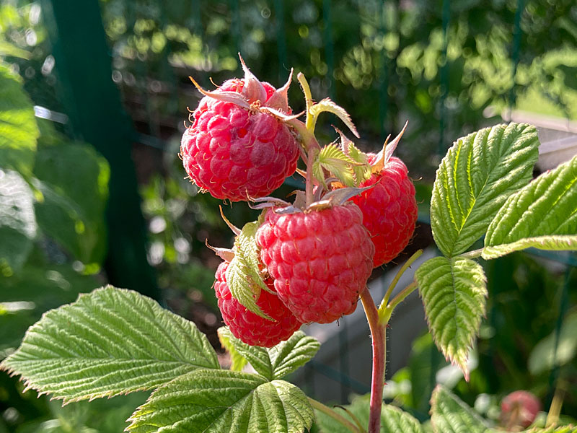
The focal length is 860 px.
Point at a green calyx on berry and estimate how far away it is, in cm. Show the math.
Location: (254, 94)
Edge pixels: (191, 81), (288, 99)
Size in pixels = √((288 - 191)² + (99 - 81)²) = 99 px
True size ≈ 1.7 cm
Depth = focal length · true size / size in pixels = 860 · 1.7 / 99 = 14.8 cm
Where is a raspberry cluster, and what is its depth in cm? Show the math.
Location: (296, 232)
Edge pixels: (222, 85), (345, 312)
Size in pixels = √((345 - 222)² + (312 - 85)²) = 258 px
True size ≈ 4.3 cm
Depth = focal length · true size / size in pixels = 860 · 4.3 / 258 = 14.3 cm
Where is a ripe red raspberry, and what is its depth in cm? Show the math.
Location: (239, 141)
Edge pixels: (222, 198), (255, 77)
Size in pixels = √((255 - 222)² + (198 - 77)²) = 125 px
True size ≈ 2.1 cm
Depth = focal length · true size / size in pixels = 860 · 2.1 / 125 = 14.4 cm
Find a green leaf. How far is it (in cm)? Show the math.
Location: (479, 182)
Edge pixels: (436, 242), (521, 124)
Size in pixels = √((521 - 436)² + (242 - 124)²) = 145 px
True size ≈ 2.7 cm
Depth = focal length · true size / size in pixels = 860 · 2.7 / 145 = 16.0 cm
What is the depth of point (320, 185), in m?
0.142
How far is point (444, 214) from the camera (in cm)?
15.5
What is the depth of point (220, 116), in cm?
14.4
